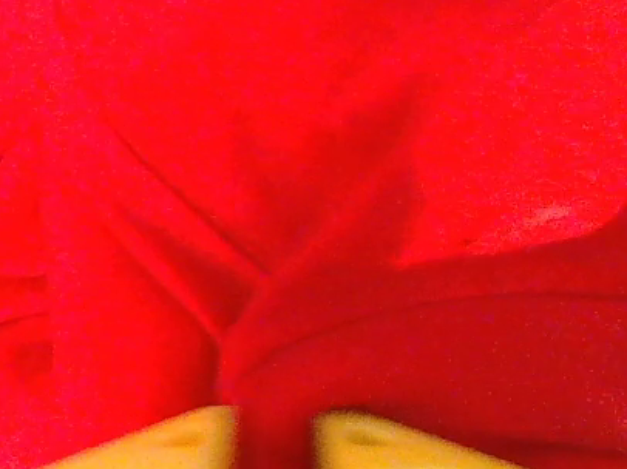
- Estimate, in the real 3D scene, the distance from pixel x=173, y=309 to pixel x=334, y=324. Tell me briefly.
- Estimated: 28 mm.
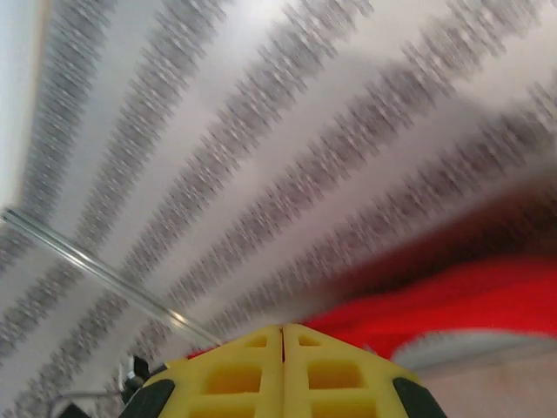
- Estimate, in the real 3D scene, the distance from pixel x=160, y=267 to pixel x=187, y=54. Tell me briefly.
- Estimated: 525 mm.
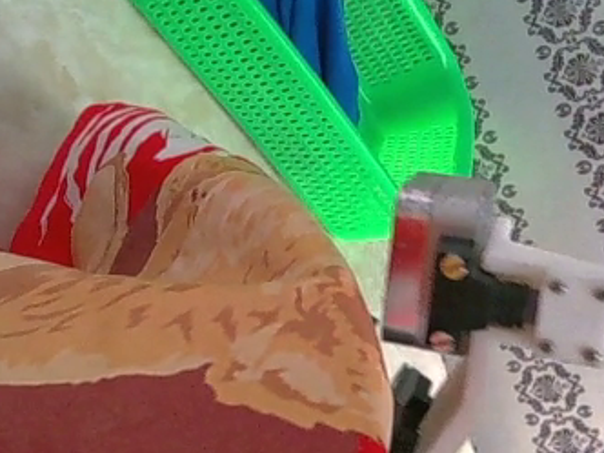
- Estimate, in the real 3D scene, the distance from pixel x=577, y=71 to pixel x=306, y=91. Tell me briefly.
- Estimated: 334 mm.
